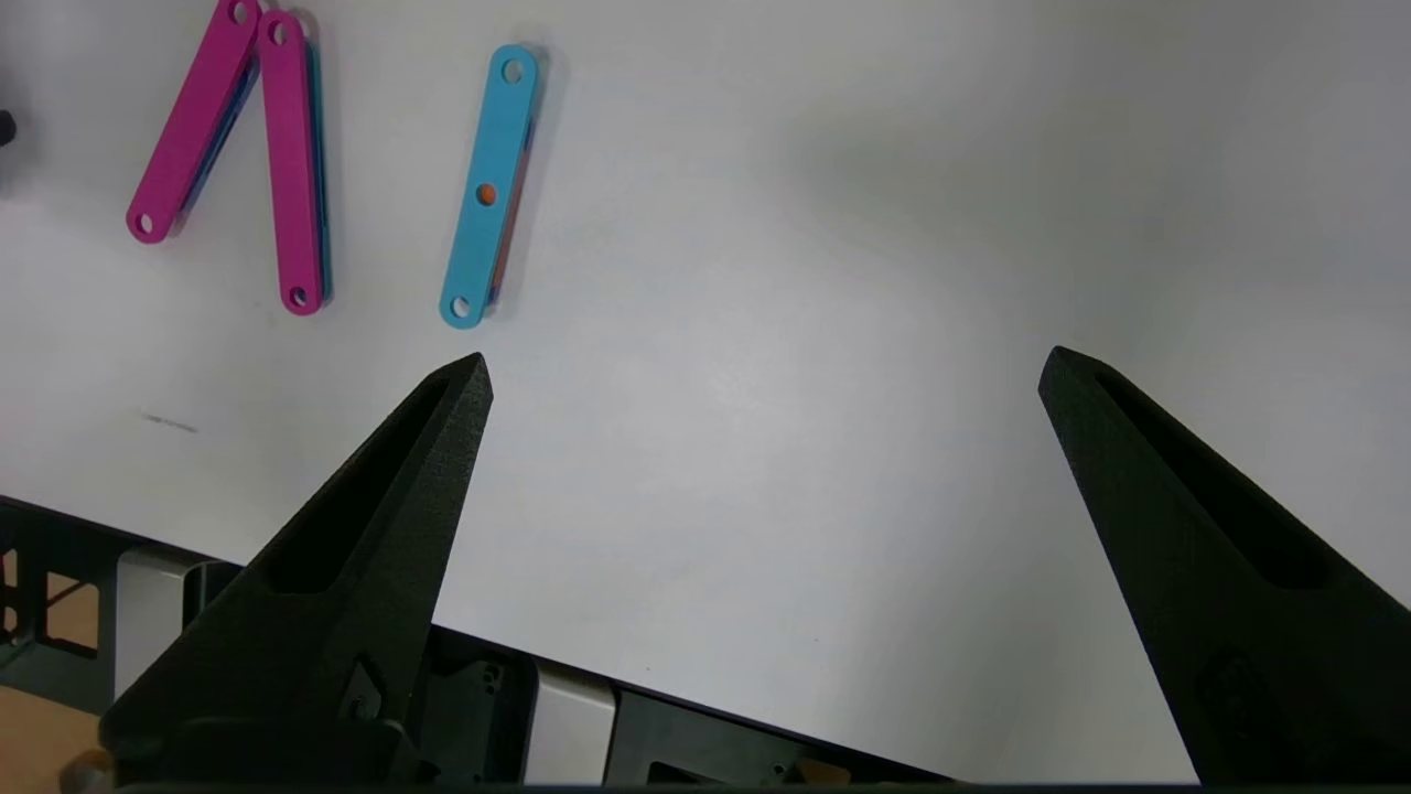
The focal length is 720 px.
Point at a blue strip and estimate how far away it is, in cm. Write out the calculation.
Position in the image: (507, 106)
Edges: (462, 327), (521, 48)
Size in the image = √((521 - 462)² + (327 - 48)²) = 285 px
Physical size ≈ 11.7 cm
Distance = focal length · physical size / size in the image = 720 · 11.7 / 285 = 29.6 cm
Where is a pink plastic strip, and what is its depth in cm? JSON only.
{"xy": [223, 56], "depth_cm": 31.1}
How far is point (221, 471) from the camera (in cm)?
38.2
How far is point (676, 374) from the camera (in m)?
0.319
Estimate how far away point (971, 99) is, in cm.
27.1
